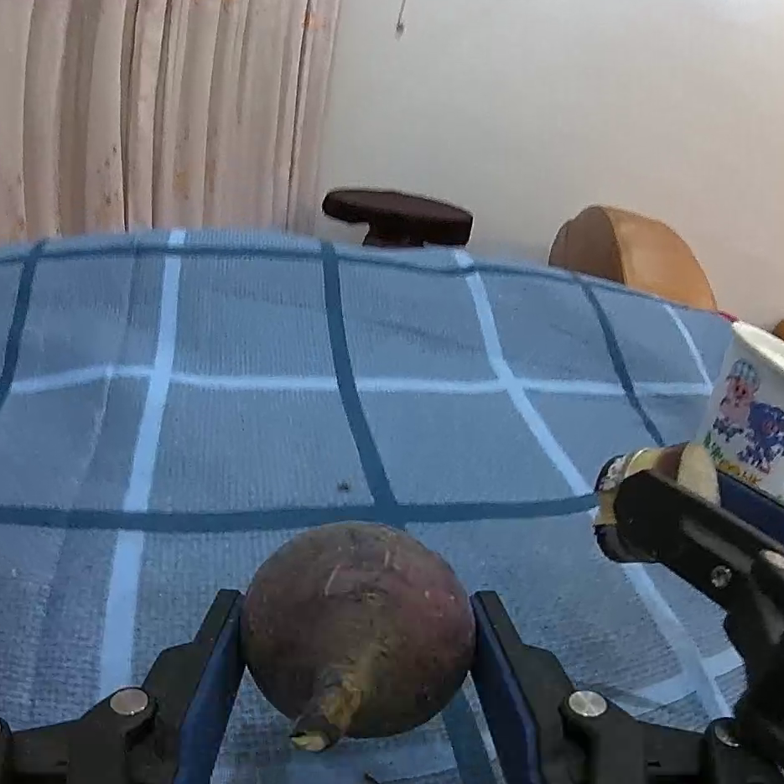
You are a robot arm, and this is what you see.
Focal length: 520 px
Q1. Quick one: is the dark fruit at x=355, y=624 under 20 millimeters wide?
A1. nope

